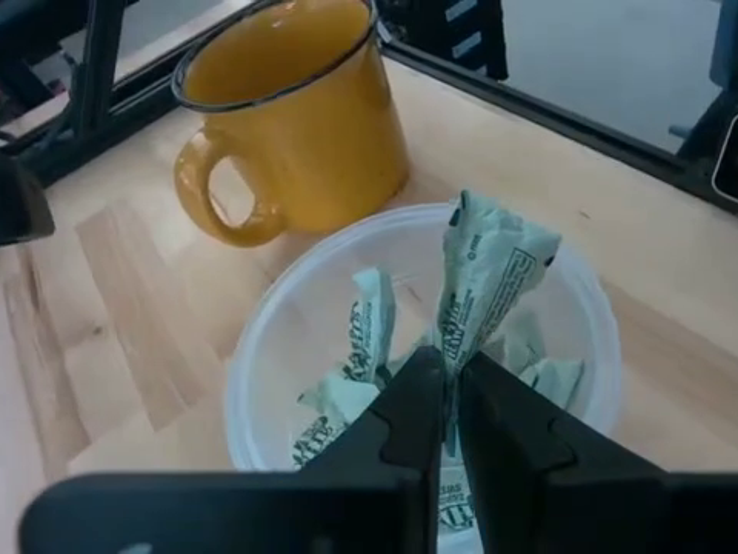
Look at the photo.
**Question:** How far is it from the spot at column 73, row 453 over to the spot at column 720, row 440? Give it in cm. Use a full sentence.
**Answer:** The real-world distance between the spot at column 73, row 453 and the spot at column 720, row 440 is approximately 28.8 cm.

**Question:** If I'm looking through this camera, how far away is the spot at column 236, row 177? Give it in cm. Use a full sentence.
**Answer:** The distance from the camera to the spot at column 236, row 177 is 36.1 cm.

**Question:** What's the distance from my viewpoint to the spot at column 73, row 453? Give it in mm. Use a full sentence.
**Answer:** The spot at column 73, row 453 sits 256 mm from the camera.

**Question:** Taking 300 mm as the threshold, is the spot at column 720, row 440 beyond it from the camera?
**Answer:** no

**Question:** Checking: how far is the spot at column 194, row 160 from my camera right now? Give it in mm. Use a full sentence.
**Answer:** The spot at column 194, row 160 sits 247 mm from the camera.

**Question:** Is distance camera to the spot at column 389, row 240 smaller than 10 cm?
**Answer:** no

